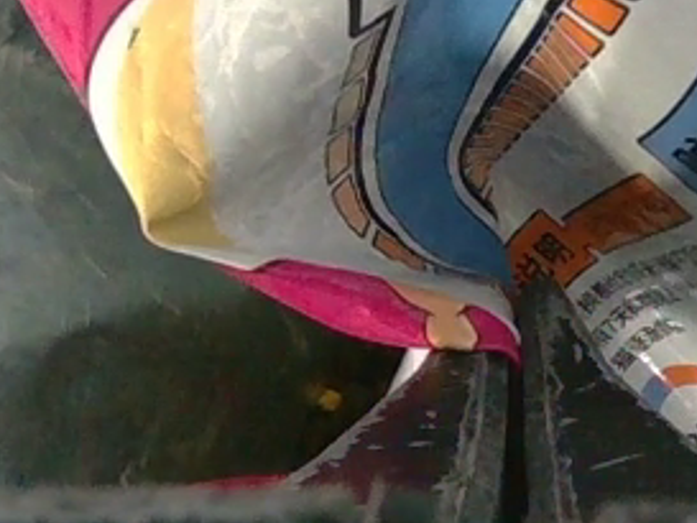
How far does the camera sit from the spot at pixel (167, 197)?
It's about 0.113 meters away.
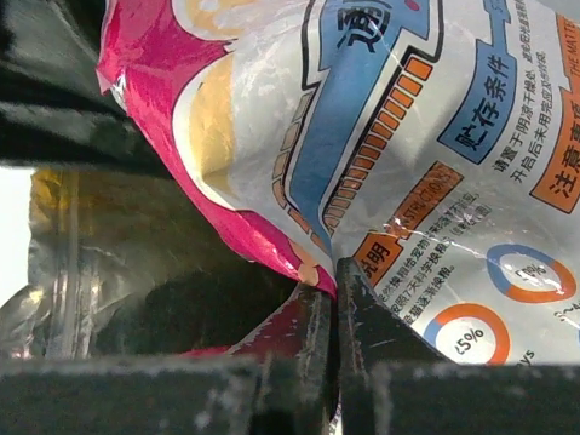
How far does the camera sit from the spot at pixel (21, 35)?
It's about 0.181 meters away.
